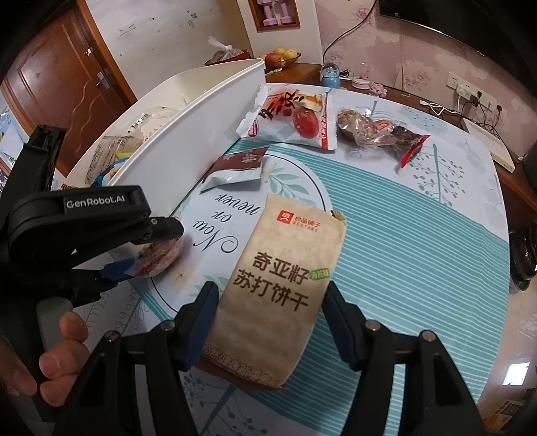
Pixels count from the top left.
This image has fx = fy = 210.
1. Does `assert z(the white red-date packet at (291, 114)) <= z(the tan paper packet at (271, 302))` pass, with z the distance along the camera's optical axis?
no
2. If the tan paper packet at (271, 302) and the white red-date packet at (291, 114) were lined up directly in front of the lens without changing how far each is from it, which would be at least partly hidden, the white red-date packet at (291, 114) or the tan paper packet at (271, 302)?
the white red-date packet
